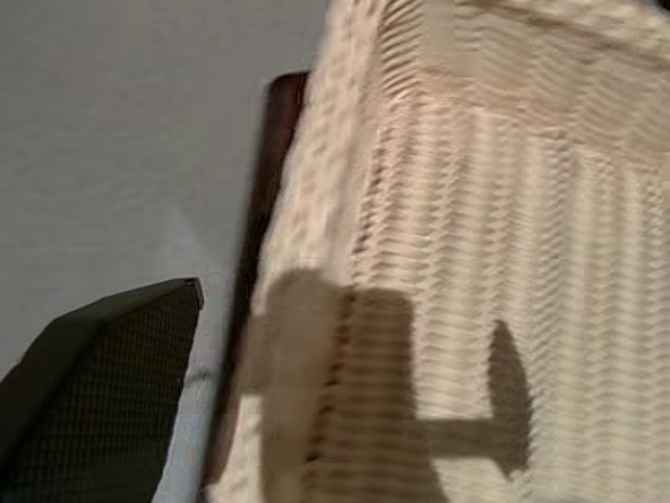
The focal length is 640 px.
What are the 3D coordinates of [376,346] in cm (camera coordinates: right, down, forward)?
(1.5, 3.5, 23.1)

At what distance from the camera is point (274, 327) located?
17.9 cm

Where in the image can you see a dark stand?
[269,152]

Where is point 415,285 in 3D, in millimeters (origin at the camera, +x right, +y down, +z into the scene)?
(30, 13, 237)

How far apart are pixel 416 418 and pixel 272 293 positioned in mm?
80

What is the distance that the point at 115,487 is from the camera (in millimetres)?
84

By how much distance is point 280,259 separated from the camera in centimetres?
18.5

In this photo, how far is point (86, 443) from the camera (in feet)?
0.250

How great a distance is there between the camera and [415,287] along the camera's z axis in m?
0.236

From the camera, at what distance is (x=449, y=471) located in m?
0.221

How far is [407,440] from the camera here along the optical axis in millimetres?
224

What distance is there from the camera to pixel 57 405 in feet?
0.228
